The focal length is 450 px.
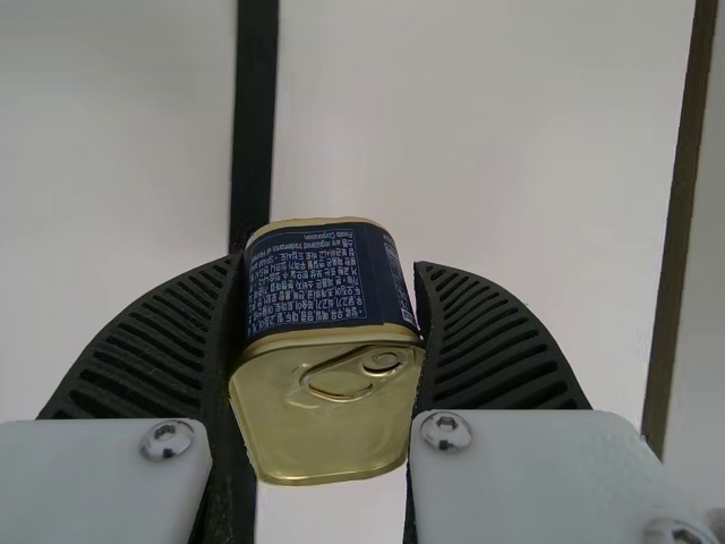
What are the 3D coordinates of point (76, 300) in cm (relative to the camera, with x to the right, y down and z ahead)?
(-16.8, 1.7, 25.8)

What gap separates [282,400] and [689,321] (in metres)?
0.366

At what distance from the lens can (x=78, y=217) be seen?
253 mm

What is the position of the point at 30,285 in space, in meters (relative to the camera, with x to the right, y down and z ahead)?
(-0.191, 0.008, 0.253)

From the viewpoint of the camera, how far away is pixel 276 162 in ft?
0.890

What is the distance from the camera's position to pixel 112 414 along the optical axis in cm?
7.3

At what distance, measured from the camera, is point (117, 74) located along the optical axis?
24.9 cm

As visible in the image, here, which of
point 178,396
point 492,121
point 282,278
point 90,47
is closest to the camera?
point 178,396

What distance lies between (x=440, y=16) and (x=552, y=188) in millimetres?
137

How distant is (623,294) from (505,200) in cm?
12.2

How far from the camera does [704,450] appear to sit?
1.201 ft

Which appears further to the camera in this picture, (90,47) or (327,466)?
(90,47)

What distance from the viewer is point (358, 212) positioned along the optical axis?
0.934 feet

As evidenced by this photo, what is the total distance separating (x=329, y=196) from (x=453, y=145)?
0.089m

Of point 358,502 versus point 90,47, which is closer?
point 90,47

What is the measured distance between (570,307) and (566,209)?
0.072 metres

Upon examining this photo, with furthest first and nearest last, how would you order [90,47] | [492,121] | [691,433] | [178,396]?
[691,433] → [492,121] → [90,47] → [178,396]

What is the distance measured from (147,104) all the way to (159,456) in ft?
0.814

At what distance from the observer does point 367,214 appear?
28.6 cm

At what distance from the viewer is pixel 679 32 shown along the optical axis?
1.036 ft

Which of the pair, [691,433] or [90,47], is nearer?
[90,47]

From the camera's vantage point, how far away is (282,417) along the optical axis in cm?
11.2

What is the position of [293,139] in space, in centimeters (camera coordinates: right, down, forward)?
(-4.3, -8.0, 27.2)
